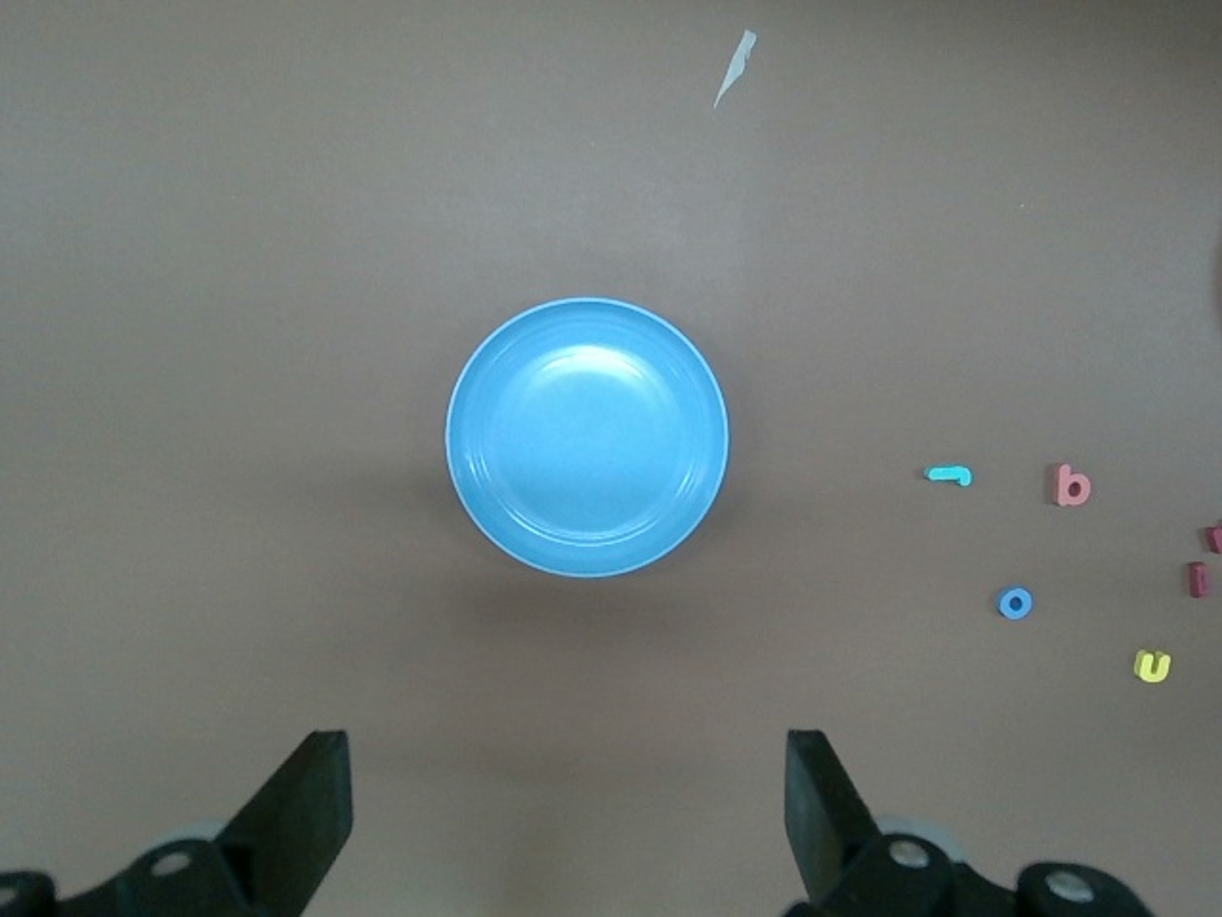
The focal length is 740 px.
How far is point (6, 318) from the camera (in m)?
0.51
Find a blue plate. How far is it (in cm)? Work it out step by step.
Pixel: (587, 428)
Edges: (447, 437), (728, 437)
Size in pixels = 728 - 447 = 281 px
Real size ≈ 19.7 cm
Distance = focal length · real size / size in pixels = 740 · 19.7 / 281 = 51.9 cm
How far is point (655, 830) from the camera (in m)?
0.60
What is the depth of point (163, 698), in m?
0.56
